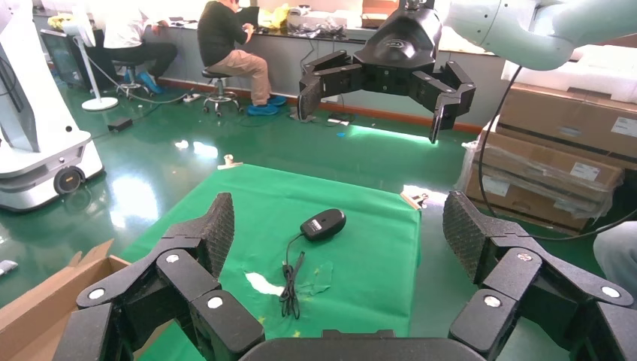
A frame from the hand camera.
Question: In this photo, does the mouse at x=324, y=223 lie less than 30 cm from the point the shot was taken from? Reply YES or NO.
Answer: NO

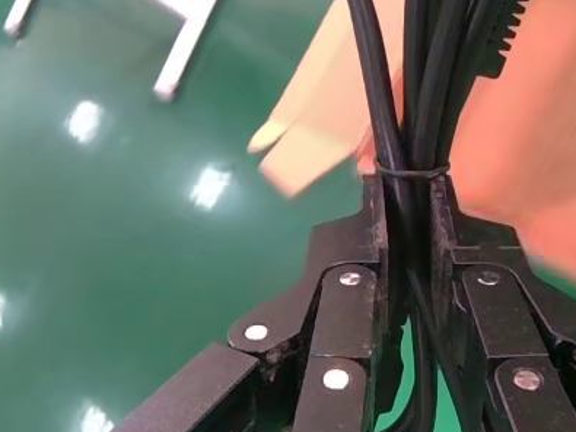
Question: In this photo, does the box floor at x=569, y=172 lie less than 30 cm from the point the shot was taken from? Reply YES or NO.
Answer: NO

